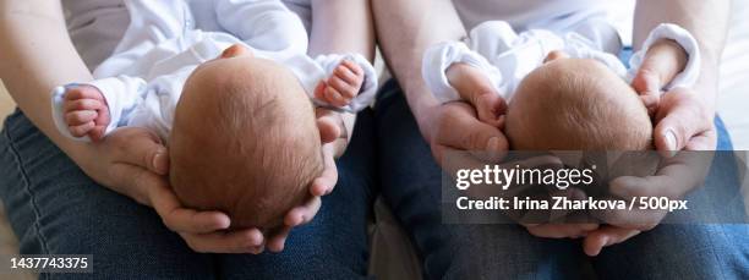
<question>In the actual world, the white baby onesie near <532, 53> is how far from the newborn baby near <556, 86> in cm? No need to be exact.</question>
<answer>13cm.</answer>
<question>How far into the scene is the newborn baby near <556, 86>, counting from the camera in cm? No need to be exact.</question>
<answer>71cm.</answer>
